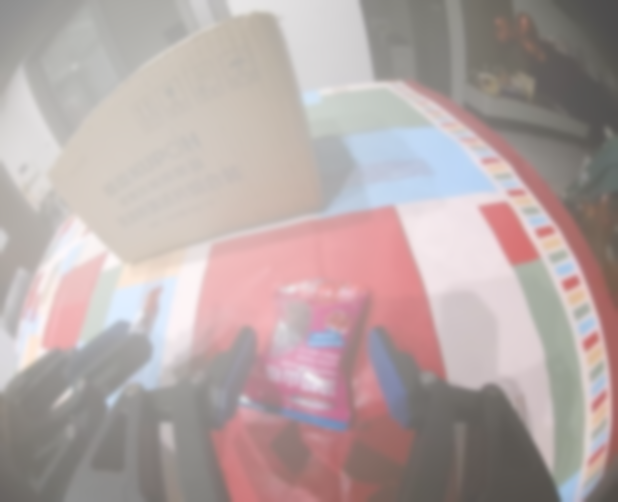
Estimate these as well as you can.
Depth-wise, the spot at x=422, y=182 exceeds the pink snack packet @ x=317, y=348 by 3.0 inches.
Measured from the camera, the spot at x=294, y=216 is 7.5 inches away.
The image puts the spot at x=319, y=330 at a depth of 4.4 inches.
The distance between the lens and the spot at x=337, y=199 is 7.5 inches.
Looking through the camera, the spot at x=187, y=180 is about 5.7 inches away.
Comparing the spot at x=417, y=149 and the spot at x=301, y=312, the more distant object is the spot at x=417, y=149.
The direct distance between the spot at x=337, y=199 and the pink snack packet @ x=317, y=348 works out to 5.0 inches.
